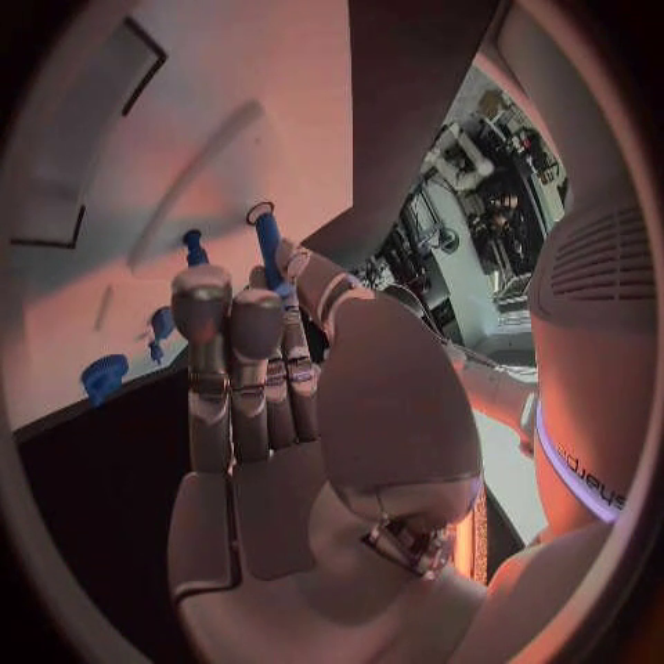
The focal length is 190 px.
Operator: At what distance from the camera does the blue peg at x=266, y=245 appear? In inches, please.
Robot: The depth is 4.5 in.
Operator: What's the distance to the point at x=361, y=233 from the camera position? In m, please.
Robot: I'd say 0.342 m.
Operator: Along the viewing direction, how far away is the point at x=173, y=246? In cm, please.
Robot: I'd say 9.1 cm.
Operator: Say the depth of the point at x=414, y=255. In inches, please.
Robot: Close to 22.6 in.
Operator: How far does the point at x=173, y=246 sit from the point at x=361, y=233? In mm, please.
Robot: My estimate is 320 mm.
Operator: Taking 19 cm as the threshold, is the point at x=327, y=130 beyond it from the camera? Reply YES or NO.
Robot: NO
